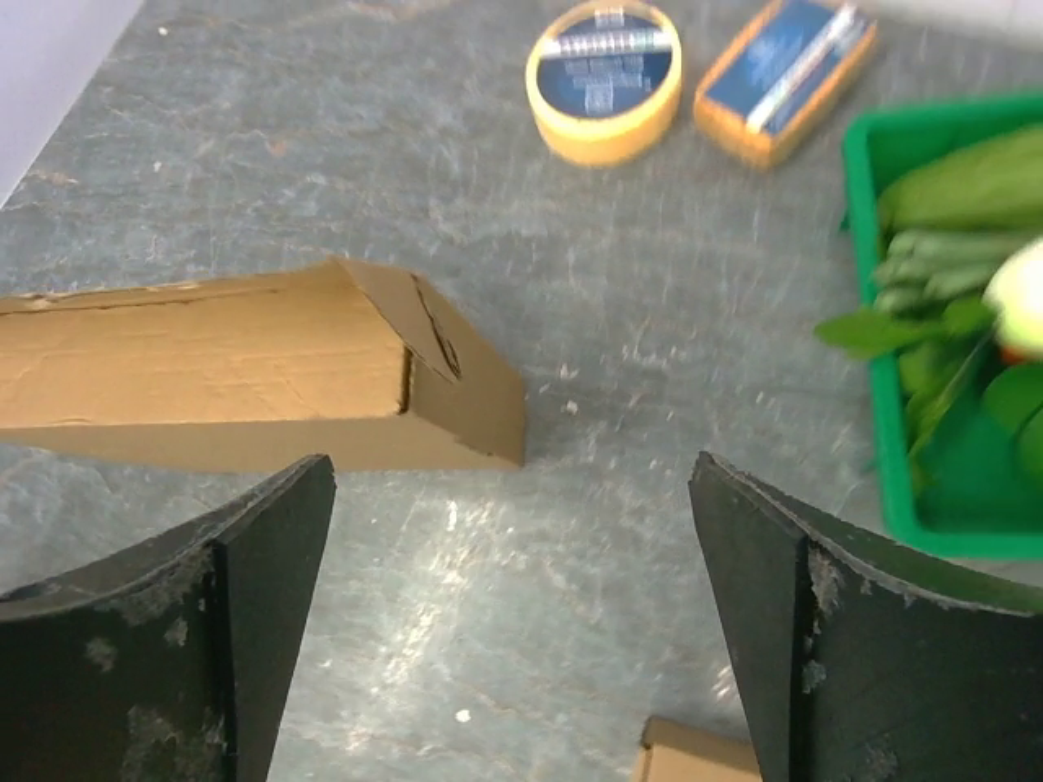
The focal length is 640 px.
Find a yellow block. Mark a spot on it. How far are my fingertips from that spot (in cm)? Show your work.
Where the fingertips would meet: pixel (508, 470), depth ≈ 14.9 cm
Yellow block: pixel (616, 137), depth ≈ 43.1 cm
Forward = object depth - fingertip depth = 43.1 - 14.9 = 28.2 cm
Right of the fingertips ≈ 6.9 cm
Down from the fingertips ≈ -19.1 cm
Straight-line distance = √(forward² + right² + down²) = √(28.2² + 6.9² + (-19.1)²) = 34.8 cm
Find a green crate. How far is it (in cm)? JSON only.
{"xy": [983, 509], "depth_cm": 34.4}
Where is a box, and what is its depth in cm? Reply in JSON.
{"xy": [343, 357], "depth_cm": 26.2}
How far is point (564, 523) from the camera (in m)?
0.403
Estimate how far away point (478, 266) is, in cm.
46.6
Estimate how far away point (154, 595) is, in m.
0.076
